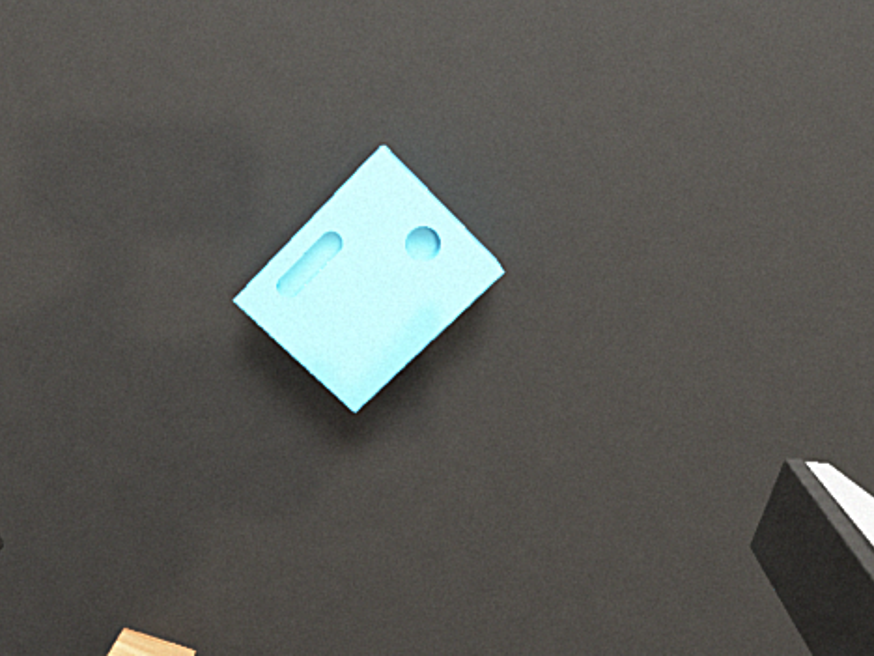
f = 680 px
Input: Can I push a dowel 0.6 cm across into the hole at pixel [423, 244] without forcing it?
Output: yes
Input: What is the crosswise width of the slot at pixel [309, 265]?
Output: 0.7 cm
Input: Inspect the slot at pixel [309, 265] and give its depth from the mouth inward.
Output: 0.4 cm
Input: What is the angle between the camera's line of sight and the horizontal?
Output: 74 deg
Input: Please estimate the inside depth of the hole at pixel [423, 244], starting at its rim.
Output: 0.5 cm
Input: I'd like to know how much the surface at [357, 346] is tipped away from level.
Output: 0 deg
